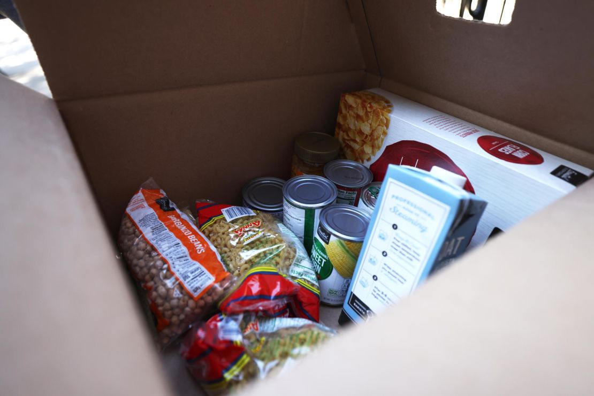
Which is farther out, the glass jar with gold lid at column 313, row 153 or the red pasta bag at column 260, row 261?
The glass jar with gold lid.
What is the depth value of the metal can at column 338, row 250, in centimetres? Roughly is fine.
About 51 centimetres.
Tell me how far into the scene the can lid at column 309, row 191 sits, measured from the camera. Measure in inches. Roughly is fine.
About 23 inches.
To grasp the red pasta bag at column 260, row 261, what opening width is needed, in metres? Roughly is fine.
About 0.12 metres.
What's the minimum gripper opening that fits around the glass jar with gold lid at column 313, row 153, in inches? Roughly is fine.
About 3 inches.
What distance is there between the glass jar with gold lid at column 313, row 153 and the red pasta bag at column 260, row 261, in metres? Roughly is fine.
About 0.18 metres.
